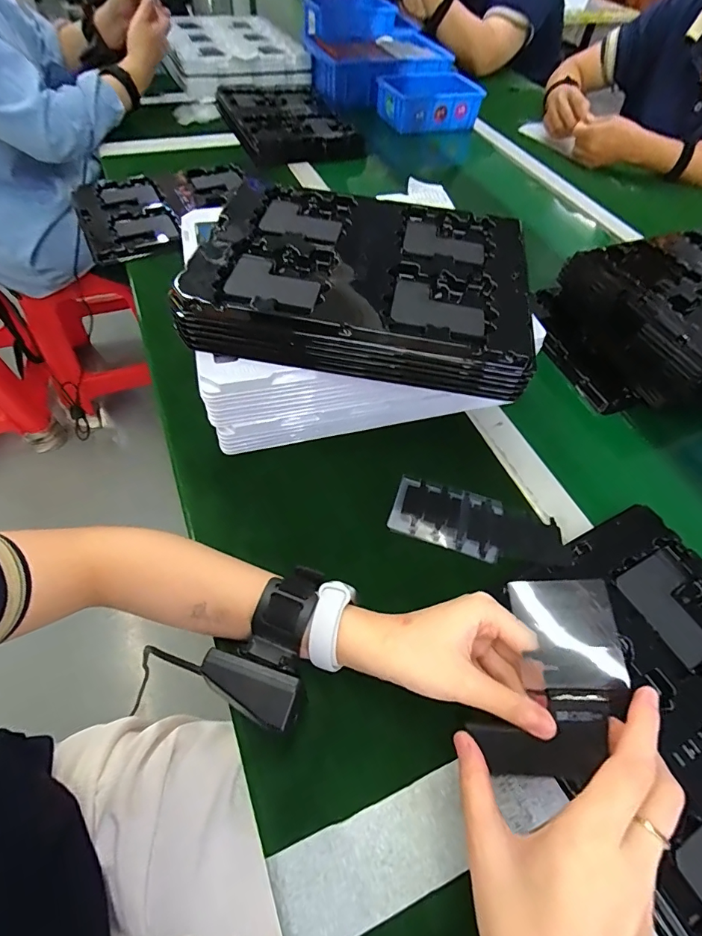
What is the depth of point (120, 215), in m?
0.659
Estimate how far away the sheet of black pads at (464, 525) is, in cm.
40.4
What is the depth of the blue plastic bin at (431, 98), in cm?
98.2
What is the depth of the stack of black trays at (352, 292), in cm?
42.1
